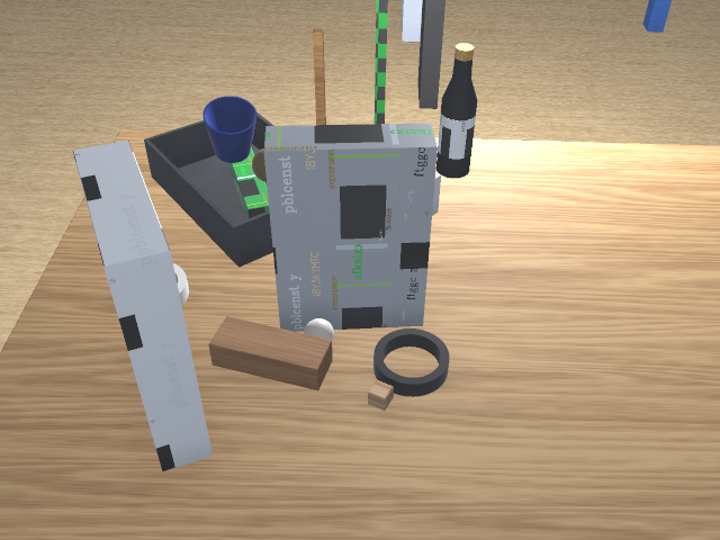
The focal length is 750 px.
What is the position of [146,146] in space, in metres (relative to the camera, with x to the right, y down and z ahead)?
(-0.356, -0.206, 1.278)

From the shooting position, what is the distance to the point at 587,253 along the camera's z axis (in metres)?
1.170

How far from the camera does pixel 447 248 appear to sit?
1.179 m

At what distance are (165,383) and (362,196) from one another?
0.309 meters

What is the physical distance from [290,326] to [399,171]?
0.930 ft

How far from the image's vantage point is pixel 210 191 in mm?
1287

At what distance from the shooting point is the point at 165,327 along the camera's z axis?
739 mm

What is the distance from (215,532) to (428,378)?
1.013 feet

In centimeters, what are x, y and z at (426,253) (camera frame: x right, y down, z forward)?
(8.6, -2.1, 96.2)

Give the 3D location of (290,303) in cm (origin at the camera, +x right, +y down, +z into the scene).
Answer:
(-9.1, 4.4, 100.4)

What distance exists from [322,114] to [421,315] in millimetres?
1876

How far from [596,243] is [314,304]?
483 millimetres

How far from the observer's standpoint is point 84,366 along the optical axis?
3.256 ft

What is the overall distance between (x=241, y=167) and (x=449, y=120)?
0.359 m

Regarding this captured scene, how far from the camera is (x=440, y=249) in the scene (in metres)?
1.177

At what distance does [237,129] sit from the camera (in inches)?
51.45

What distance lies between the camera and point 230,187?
1.297m

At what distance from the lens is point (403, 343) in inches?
39.88
